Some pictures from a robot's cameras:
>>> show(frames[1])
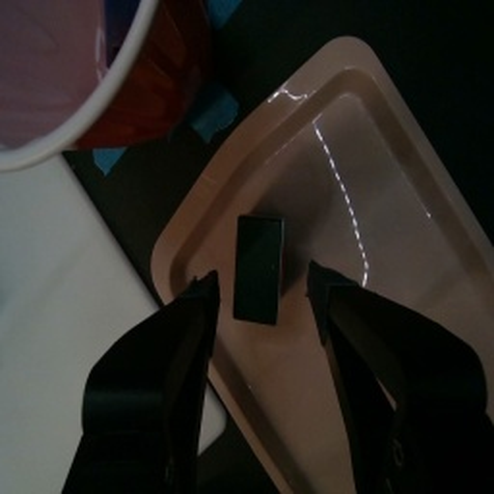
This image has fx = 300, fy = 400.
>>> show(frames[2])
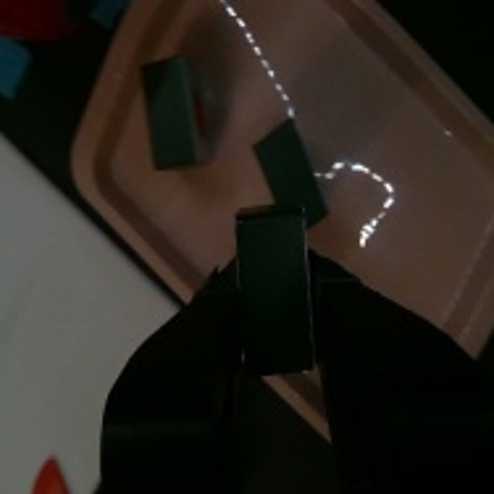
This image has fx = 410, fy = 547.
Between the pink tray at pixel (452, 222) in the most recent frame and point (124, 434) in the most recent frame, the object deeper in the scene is the pink tray at pixel (452, 222) in the most recent frame.
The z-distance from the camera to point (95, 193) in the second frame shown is 21.6 centimetres.
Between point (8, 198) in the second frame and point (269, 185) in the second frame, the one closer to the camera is point (269, 185) in the second frame.
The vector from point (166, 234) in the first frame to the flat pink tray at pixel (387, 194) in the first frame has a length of 12.0 centimetres.
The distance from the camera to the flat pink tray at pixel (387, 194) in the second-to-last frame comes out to 15.9 centimetres.
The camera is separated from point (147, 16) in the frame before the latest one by 6.4 centimetres.
